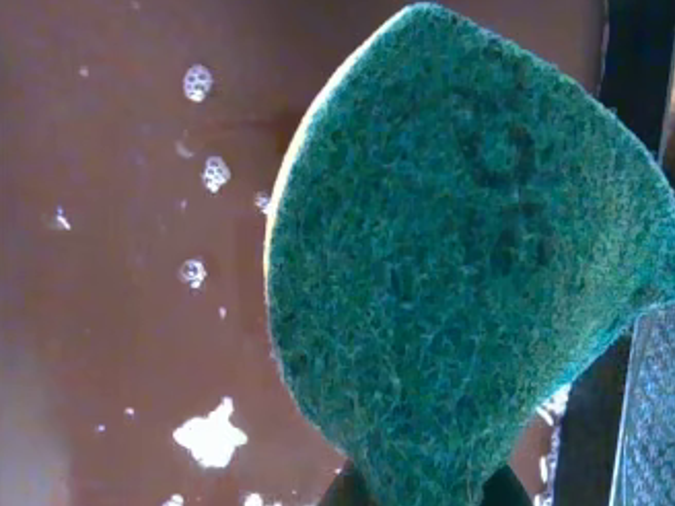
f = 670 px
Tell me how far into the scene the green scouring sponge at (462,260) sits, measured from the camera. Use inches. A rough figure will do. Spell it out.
three inches
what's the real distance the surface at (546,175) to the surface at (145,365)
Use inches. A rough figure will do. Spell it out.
six inches
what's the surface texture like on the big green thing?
It has a rough, fibrous texture.
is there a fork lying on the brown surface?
No, no fork there.
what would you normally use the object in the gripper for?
Scrubbing and washing dishes or surfaces.
